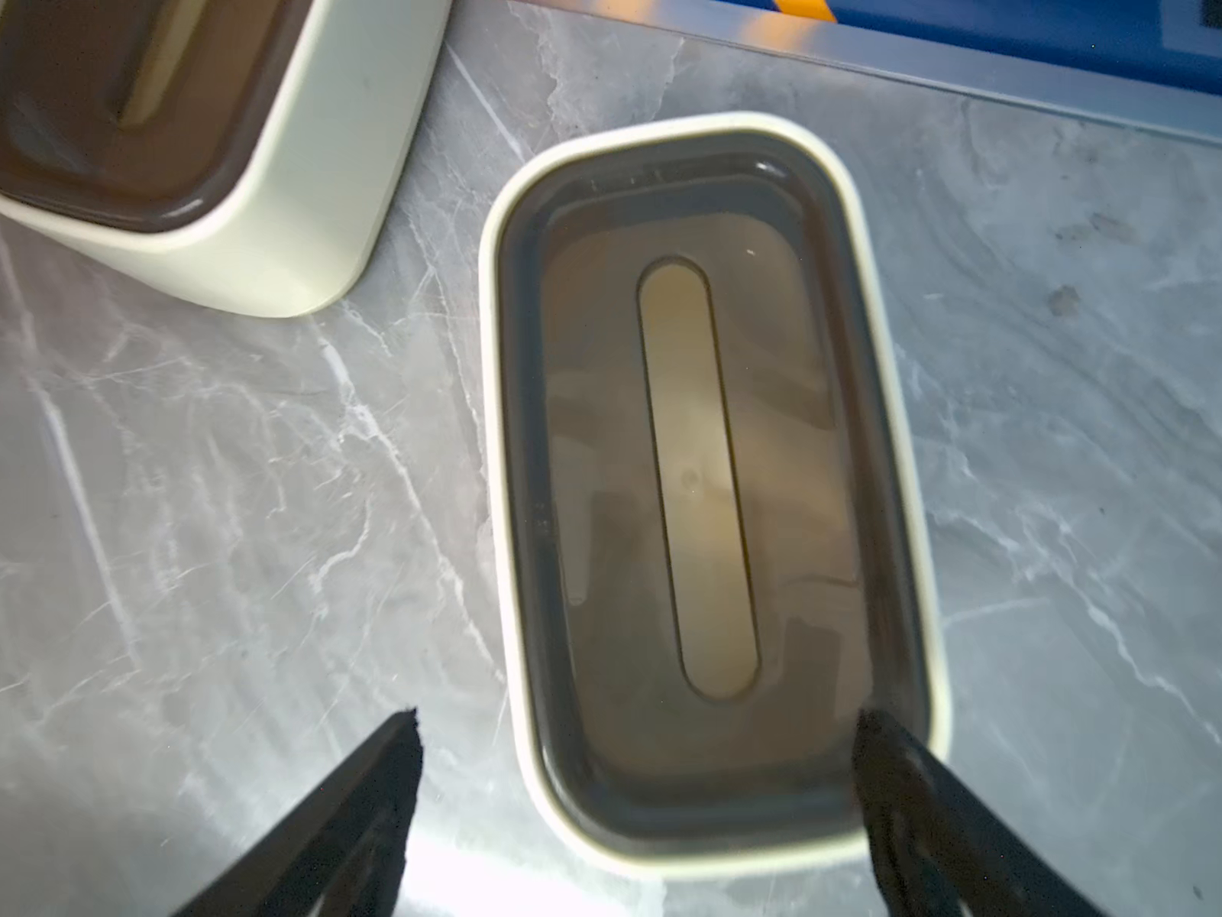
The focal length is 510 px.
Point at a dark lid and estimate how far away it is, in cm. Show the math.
Pixel: (719, 603)
Edges: (512, 522), (894, 468)
Size in the image = sqrt((894 - 512)**2 + (522 - 468)**2) = 386 px
True size ~ 10.8 cm
Distance from the camera = focal length * true size / size in the image = 510 * 10.8 / 386 = 14.3 cm
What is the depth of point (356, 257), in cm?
22.0
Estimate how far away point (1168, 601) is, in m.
0.198
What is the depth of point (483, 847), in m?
0.203
